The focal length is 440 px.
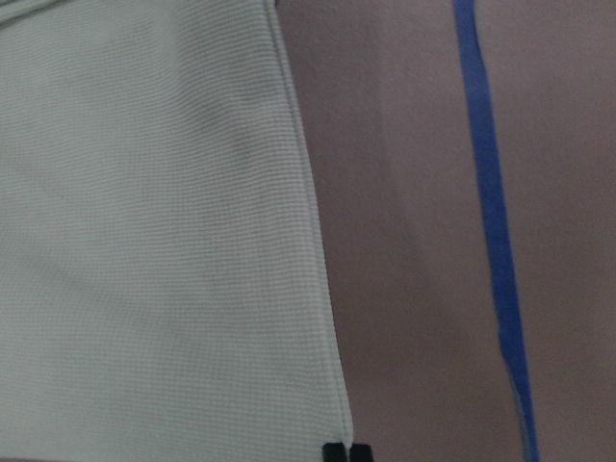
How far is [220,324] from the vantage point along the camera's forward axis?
19.9 centimetres

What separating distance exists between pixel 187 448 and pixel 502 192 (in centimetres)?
17.7

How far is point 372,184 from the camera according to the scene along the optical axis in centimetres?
20.2

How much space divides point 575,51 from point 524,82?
2.3cm

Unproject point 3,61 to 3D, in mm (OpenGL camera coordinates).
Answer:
(-160, 88, -232)

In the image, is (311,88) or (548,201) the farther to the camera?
(311,88)

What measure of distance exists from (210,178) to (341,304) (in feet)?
0.28

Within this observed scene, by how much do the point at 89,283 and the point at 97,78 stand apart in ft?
0.34

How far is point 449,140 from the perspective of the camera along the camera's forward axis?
19.4 cm

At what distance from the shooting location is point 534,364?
0.616 ft

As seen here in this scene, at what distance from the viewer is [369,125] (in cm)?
20.1

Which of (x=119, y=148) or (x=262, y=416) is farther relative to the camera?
(x=119, y=148)

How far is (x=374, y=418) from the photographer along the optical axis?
0.664ft

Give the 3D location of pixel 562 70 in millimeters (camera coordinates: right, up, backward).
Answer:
(105, 66, -185)

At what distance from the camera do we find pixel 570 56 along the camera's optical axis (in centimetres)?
18.4

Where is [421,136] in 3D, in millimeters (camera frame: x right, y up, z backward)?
(49, 41, -197)

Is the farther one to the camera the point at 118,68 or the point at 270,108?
the point at 118,68

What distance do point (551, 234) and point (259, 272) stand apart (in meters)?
0.12

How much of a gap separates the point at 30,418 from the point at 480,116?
0.27 m

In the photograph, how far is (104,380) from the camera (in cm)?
21.5

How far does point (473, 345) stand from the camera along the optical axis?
7.60 inches
